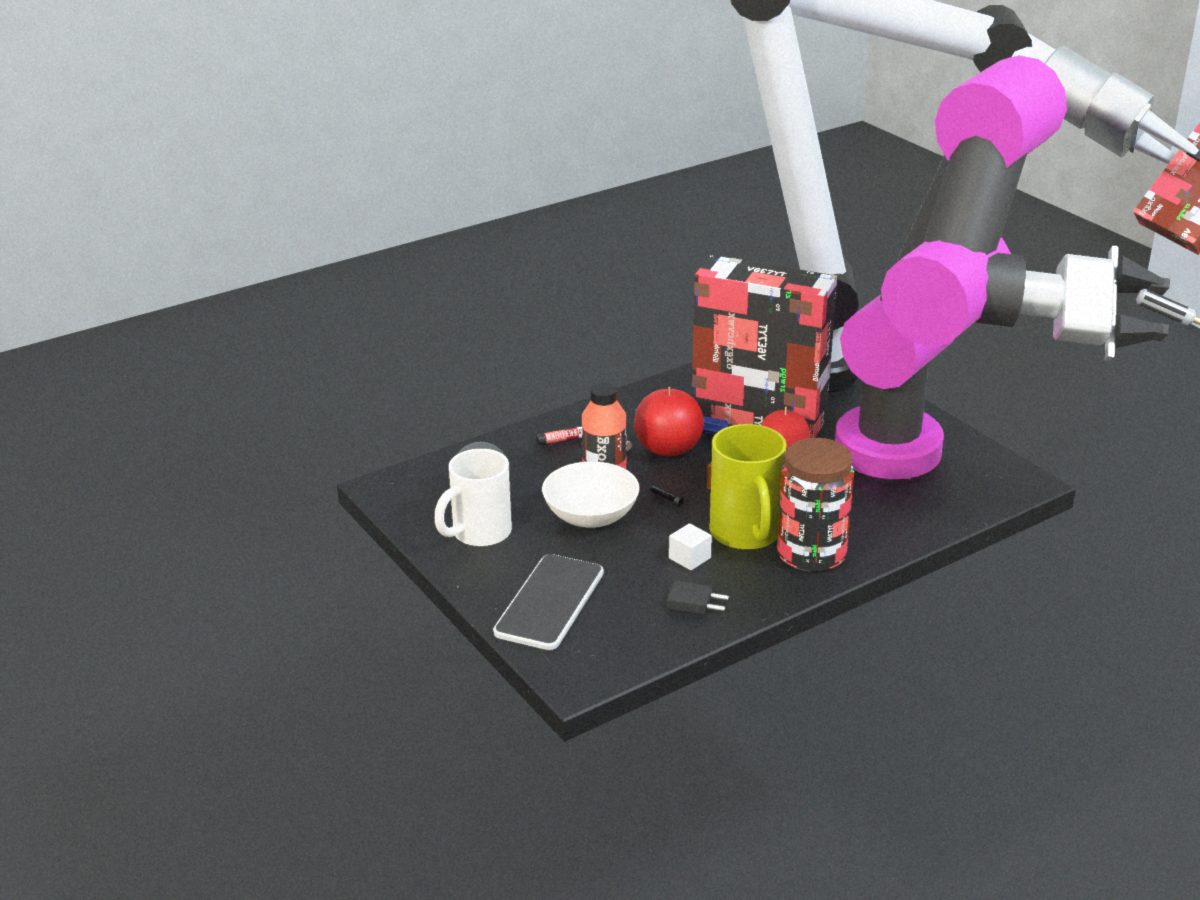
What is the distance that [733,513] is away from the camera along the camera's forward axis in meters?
1.733

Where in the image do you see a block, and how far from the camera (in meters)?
[690,546], 1.705 meters

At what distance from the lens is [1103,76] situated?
6.281 feet

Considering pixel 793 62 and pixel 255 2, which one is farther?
pixel 255 2

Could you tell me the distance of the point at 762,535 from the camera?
5.596 feet

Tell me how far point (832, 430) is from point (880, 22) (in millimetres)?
492

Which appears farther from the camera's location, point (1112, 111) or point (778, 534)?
point (1112, 111)

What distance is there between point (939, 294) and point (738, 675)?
47.31 inches

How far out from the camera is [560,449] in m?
1.933

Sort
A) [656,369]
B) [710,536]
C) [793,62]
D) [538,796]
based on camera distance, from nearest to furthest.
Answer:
[710,536]
[793,62]
[538,796]
[656,369]

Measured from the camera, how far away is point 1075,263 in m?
1.611

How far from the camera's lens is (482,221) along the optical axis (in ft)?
13.815

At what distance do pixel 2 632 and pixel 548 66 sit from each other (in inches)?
82.18

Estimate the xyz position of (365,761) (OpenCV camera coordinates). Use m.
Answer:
(-0.368, 0.488, 2.483)

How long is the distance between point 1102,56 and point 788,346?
2492mm

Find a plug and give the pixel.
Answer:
[692, 597]

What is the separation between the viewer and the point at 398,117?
3931mm

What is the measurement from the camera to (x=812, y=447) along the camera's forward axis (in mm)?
1687

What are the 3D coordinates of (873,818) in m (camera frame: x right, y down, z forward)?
(0.409, 0.551, 2.368)
